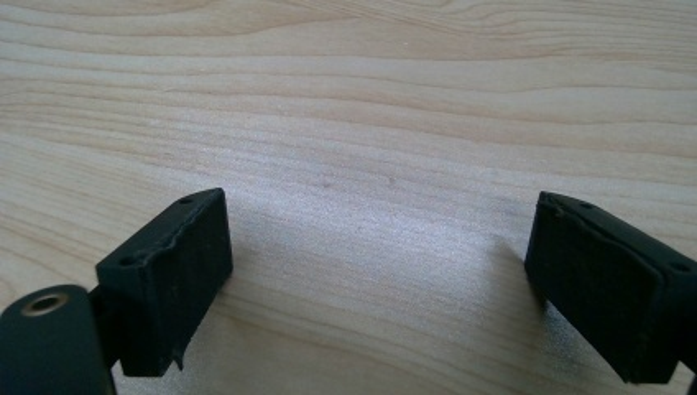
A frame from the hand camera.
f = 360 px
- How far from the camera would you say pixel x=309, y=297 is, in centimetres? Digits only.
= 9.5
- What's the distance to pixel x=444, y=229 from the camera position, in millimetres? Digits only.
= 104
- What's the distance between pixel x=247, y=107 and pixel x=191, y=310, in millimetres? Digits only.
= 76
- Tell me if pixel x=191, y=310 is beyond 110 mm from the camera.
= no
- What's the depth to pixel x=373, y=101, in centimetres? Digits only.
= 12.5
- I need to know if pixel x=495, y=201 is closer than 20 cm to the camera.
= yes
